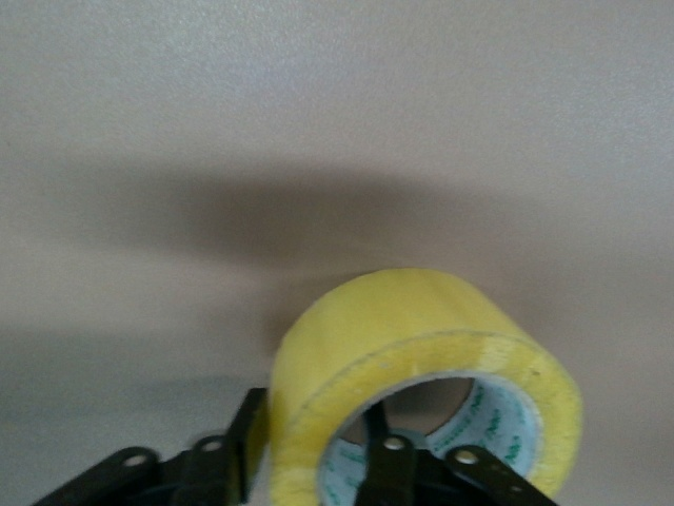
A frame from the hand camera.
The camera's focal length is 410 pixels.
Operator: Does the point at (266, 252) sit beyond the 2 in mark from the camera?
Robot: Yes
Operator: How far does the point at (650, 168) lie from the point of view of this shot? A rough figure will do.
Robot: Its depth is about 0.15 m.
